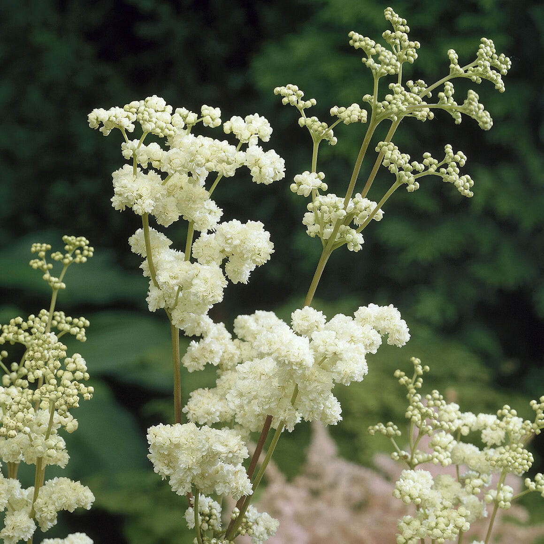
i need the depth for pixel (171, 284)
0.334 meters, roughly.

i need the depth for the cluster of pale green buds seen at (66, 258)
0.369 meters, roughly.

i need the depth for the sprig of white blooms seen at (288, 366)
0.305 meters, roughly.

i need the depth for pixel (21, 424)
0.333 meters, roughly.

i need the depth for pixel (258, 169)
0.336 meters, roughly.

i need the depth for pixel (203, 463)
0.327 meters, roughly.

